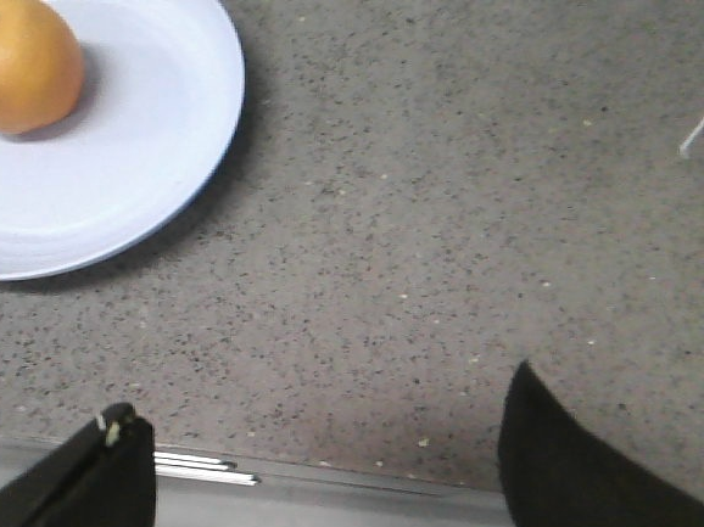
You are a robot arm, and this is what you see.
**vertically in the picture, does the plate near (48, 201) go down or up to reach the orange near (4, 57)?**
up

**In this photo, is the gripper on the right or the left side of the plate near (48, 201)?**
right

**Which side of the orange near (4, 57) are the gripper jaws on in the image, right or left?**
right

